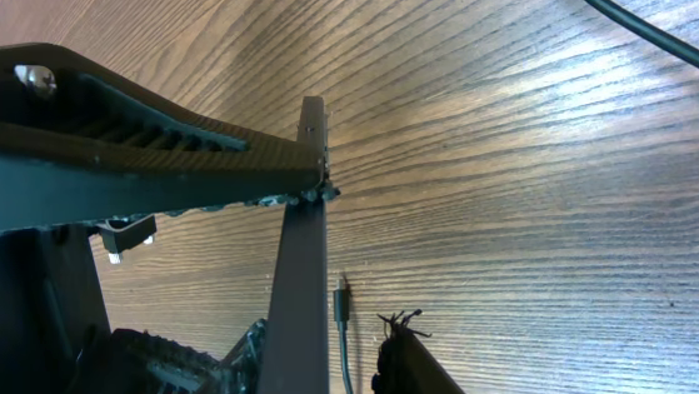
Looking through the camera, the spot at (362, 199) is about 254 mm away.
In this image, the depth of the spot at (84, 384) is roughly 123 mm.
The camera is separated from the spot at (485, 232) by 214 mm.
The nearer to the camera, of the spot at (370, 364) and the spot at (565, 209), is the spot at (565, 209).
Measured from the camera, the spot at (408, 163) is 232 mm away.
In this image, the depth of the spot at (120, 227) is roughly 155 mm.
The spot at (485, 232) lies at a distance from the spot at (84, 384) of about 183 mm.
